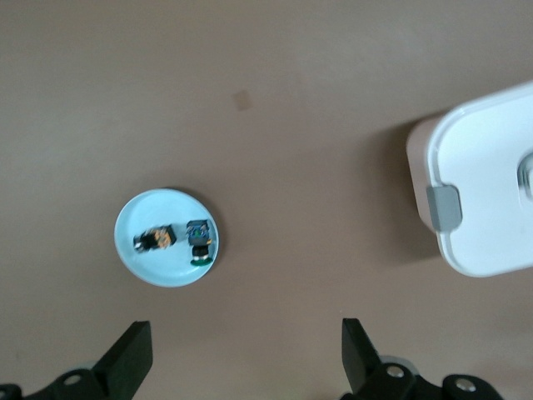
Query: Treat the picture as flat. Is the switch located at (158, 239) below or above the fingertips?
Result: The switch located at (158, 239) appears above the fingertips in the picture.
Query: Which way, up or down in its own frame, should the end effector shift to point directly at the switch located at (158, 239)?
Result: Move the gripper down.
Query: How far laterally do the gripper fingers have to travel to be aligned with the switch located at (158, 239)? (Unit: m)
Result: 0.18 meters left.
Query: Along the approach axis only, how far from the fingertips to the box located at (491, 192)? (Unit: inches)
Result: 10 inches.
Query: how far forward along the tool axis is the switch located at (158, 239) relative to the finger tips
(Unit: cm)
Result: 40 centimeters along the approach axis.
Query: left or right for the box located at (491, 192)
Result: Pretty sure it's right.
